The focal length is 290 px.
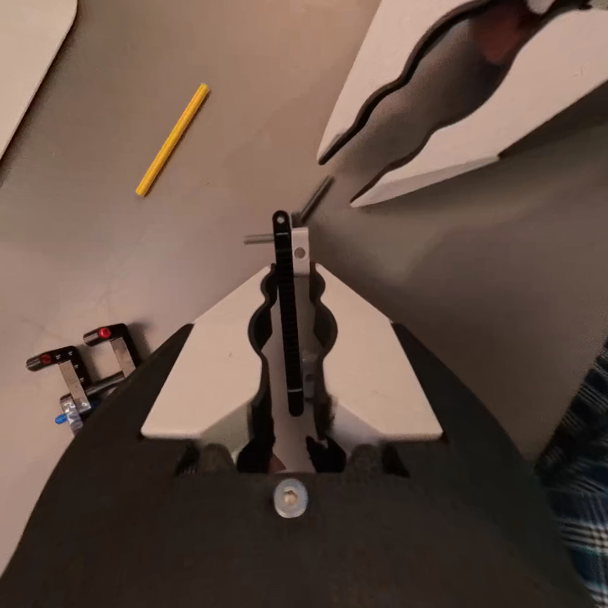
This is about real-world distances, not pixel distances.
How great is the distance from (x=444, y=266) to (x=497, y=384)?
7.5 cm

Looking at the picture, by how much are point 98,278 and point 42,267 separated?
3.3 cm

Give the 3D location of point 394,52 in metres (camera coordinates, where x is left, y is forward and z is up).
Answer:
(-0.034, 0.107, 0.094)

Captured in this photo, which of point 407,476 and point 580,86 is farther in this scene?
point 580,86

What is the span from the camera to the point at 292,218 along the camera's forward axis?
0.161 meters

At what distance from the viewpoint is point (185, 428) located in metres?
0.063

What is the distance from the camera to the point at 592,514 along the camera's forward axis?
12.6 cm

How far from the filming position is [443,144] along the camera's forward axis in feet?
0.381

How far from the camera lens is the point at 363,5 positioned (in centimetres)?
16.1

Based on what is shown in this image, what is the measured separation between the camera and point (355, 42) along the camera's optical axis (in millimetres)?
162

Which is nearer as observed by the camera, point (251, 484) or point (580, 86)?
point (251, 484)

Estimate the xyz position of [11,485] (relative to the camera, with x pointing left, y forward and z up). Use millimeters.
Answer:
(170, 164, -105)

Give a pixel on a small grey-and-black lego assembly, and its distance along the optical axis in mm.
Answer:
[289,306], 140 mm

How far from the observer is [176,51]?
15.8 cm

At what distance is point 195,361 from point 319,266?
0.069 m

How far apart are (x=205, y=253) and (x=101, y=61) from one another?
0.405 feet

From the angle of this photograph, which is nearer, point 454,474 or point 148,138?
point 454,474

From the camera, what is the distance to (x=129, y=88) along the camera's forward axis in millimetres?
158
